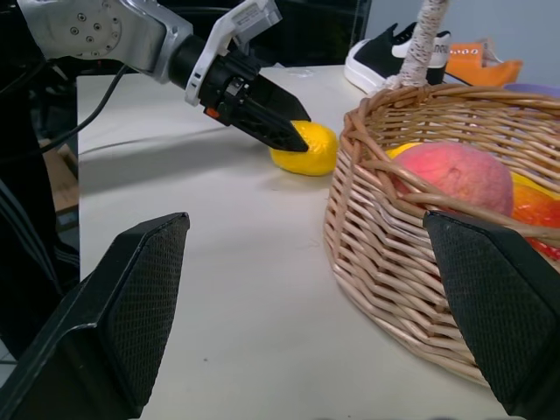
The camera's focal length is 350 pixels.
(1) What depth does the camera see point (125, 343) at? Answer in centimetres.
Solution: 6.2 cm
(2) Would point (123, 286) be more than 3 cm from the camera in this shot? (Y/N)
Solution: Y
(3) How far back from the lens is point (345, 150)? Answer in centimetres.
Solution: 20.9 cm
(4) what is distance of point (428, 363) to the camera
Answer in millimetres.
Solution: 192 mm
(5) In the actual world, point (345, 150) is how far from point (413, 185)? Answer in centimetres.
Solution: 6.1 cm
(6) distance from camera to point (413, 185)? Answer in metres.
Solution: 0.158 m
